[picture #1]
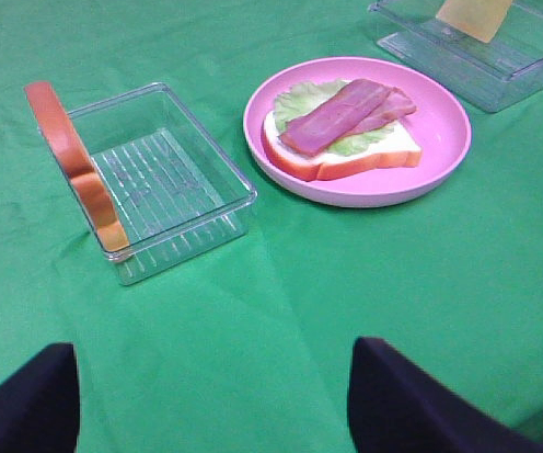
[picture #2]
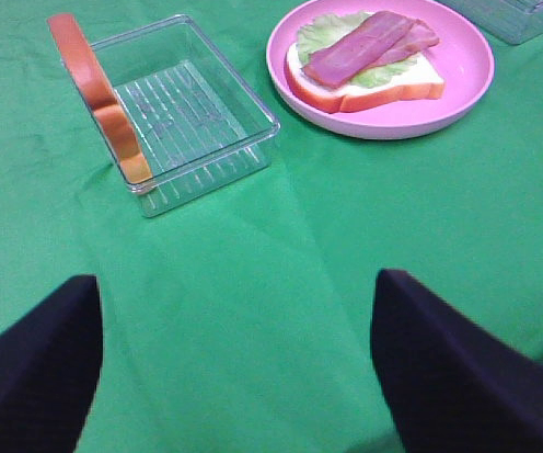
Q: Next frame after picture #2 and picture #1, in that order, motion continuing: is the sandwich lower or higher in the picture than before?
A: lower
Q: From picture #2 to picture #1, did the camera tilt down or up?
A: up
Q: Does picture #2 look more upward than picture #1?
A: no
